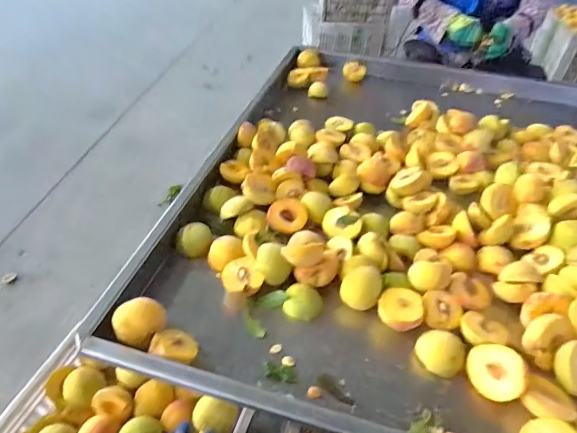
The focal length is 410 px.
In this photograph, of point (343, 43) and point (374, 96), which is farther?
point (343, 43)

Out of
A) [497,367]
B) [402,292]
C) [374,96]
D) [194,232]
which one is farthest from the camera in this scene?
[374,96]

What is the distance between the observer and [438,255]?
2.277 ft

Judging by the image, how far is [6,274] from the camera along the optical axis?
3.820ft

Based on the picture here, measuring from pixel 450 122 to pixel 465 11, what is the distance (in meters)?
0.662

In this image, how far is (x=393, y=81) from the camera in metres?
1.444

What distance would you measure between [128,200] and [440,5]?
1.216 meters

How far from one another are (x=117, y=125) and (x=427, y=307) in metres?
1.728

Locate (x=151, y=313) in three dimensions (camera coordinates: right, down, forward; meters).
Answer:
(-0.186, 0.132, 0.552)

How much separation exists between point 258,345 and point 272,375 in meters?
0.051

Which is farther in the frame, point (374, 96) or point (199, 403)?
point (374, 96)

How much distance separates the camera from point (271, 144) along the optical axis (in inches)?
36.99

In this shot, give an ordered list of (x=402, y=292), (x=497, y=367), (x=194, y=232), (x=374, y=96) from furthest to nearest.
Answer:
(x=374, y=96) → (x=194, y=232) → (x=402, y=292) → (x=497, y=367)

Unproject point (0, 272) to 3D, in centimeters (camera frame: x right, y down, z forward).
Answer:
(-82.5, 16.2, 116.4)

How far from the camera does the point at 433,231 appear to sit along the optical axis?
0.733m

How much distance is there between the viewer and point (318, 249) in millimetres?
637

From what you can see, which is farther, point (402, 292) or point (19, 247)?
point (19, 247)

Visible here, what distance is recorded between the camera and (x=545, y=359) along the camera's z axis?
0.557 metres

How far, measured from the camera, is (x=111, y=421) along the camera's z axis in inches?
25.78

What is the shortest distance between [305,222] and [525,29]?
1.104 m

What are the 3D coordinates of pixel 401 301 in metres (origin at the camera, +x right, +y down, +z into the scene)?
(0.165, 0.125, 0.596)

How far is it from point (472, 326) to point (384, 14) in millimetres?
1944

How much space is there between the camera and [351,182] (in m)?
0.815
